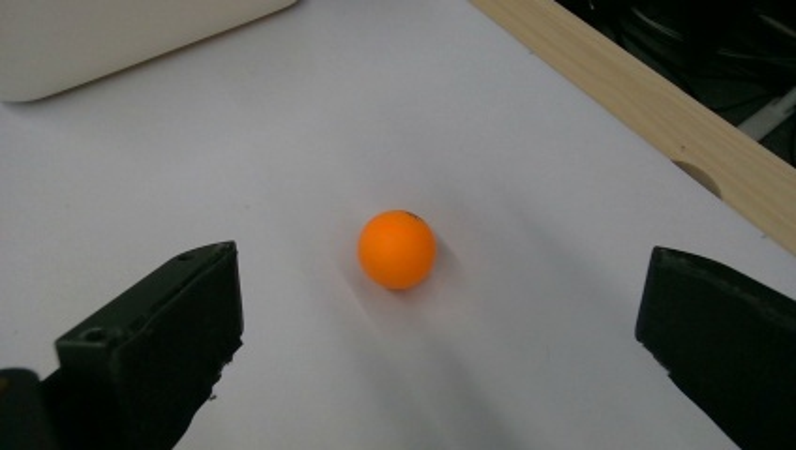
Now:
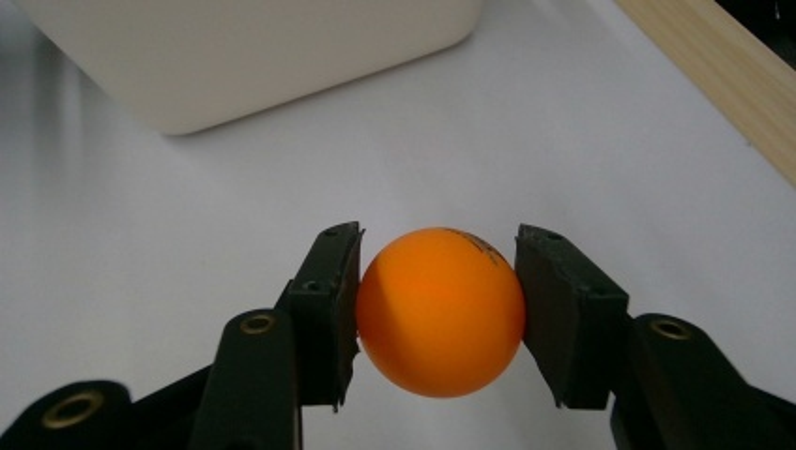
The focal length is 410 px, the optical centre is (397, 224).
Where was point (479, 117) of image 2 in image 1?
[320, 57]
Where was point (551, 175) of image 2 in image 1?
[384, 92]
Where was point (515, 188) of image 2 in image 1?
[355, 105]
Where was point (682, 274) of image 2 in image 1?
[493, 145]
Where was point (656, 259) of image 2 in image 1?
[472, 138]
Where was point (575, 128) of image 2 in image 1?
[400, 56]
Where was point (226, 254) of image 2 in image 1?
[91, 195]
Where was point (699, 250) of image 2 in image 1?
[503, 127]
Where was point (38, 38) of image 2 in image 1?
out of view
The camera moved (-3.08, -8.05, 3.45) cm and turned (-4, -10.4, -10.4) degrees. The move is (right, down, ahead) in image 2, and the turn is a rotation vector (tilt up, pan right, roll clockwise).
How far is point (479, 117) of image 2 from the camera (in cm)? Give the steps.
In image 1: (320, 57)
Lens distortion: small
Corrected for the turn = (320, 57) rotated by (4, 10.4, 10.4) degrees = (428, 20)
Disparity in y = 20 - 117 = -97 px
Pixels from centre = 20 - 224 = -204 px
Depth = (focal length * move down - pixels from centre * move ahead) / disparity = (410 * (-8.05) - (-204) * 3.45) / (-97) = (-3300.5 - (-703.8)) / (-97) = -2596.7 / (-97) = 26.8 cm
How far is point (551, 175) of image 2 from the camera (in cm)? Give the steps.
In image 1: (384, 92)
Lens distortion: small
Corrected for the turn = (384, 92) rotated by (4, 10.4, 10.4) degrees = (487, 64)
Disparity in y = 64 - 175 = -111 px
Pixels from centre = 64 - 224 = -160 px
Depth = (focal length * move down - pixels from centre * move ahead) / disparity = (410 * (-8.05) - (-160) * 3.45) / (-111) = (-3300.5 - (-552)) / (-111) = -2748.5 / (-111) = 24.8 cm
